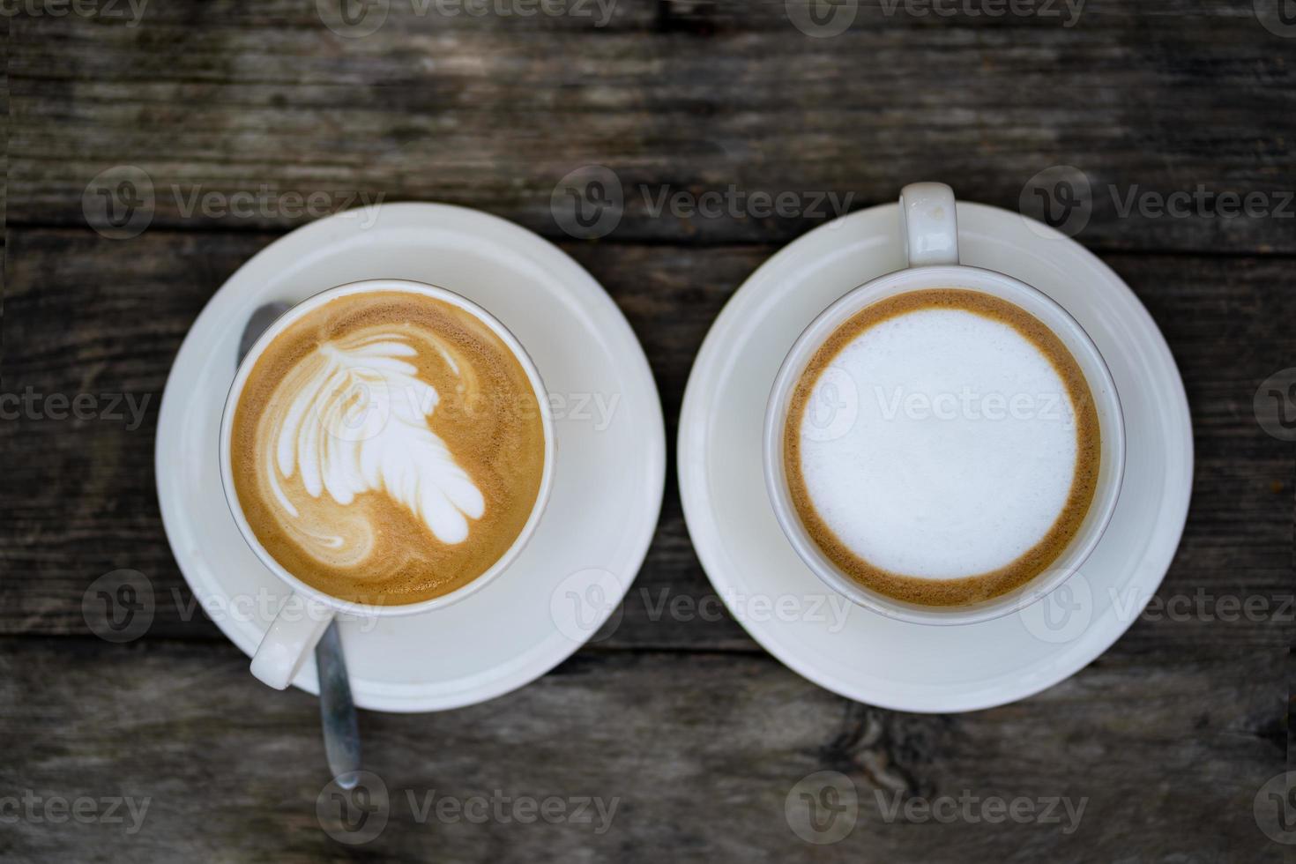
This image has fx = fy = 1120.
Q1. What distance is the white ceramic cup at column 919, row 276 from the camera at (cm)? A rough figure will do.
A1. 30 cm

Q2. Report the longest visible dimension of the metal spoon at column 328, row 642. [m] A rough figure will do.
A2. 0.15 m

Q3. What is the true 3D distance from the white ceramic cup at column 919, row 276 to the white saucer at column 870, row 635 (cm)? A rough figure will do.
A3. 11 cm

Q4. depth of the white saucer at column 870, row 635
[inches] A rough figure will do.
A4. 13 in

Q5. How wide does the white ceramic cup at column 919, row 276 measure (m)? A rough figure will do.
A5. 0.09 m

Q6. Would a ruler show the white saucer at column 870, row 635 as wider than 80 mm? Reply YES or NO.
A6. YES

